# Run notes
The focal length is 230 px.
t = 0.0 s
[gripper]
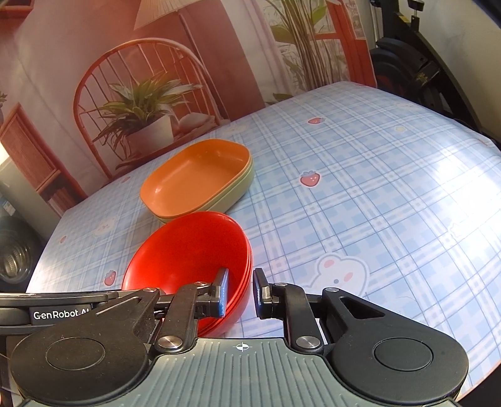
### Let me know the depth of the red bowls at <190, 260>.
Looks like 19 centimeters.

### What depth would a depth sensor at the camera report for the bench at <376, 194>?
22 centimeters.

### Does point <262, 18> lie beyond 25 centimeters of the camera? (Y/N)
Y

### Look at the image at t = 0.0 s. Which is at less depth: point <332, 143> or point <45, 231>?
Point <332, 143>, by the look of it.

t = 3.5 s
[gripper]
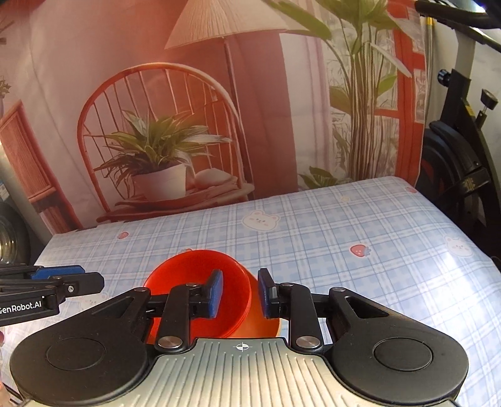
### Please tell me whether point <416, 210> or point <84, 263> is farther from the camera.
I'd go with point <84, 263>.

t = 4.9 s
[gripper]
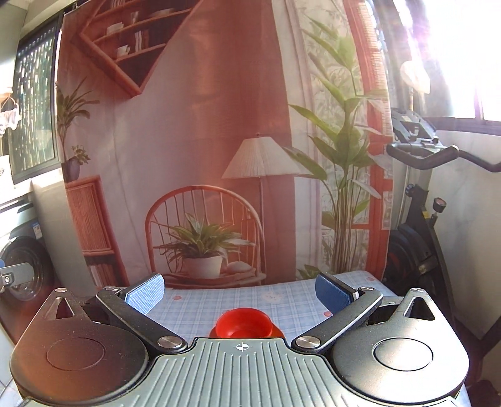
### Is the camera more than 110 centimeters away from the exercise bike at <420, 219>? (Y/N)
N

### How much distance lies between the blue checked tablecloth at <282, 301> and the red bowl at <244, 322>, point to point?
approx 18 centimeters

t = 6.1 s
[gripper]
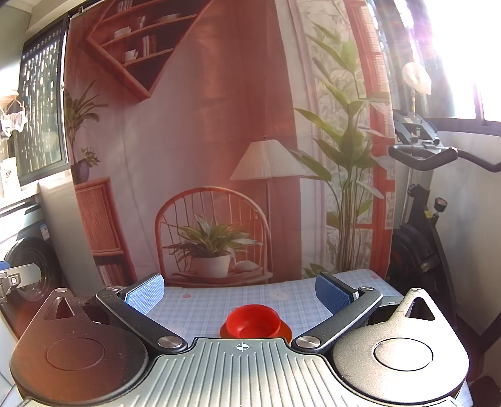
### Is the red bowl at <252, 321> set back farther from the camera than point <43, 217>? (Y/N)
N

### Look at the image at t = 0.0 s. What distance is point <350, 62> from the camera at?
About 53 centimeters from the camera.

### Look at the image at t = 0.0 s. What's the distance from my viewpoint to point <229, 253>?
17 centimeters.

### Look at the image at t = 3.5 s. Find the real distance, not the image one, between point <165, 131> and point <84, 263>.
Roughly 34 centimeters in a straight line.

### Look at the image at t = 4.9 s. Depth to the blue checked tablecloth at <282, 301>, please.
That's 63 centimeters.

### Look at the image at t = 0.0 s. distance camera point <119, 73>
That's 48 centimeters.

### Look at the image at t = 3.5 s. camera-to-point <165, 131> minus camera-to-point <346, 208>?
It's 9 centimeters deeper.

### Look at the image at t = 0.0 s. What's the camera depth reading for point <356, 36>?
I'd estimate 48 centimeters.

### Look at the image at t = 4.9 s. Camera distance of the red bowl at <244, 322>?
Around 50 centimeters.

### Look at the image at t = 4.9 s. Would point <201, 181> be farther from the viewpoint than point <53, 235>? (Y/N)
N

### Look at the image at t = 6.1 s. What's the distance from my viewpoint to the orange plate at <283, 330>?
48 centimeters or so.

